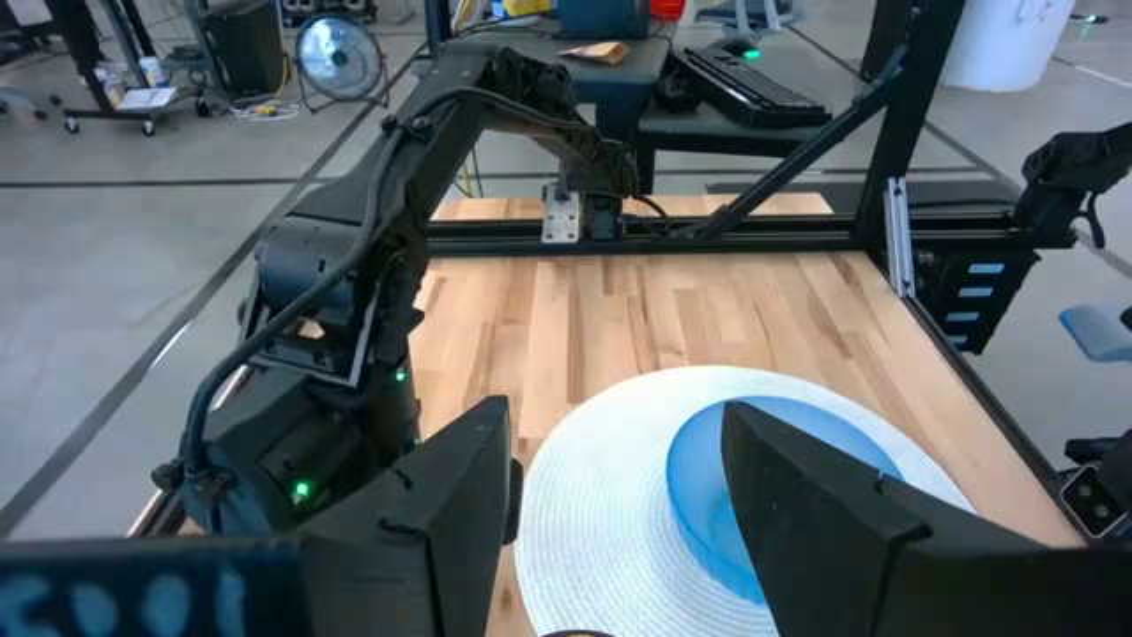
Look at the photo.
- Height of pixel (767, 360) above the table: 0cm
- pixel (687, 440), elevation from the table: 6cm
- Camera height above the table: 43cm
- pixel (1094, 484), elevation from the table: 3cm
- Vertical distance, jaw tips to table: 34cm
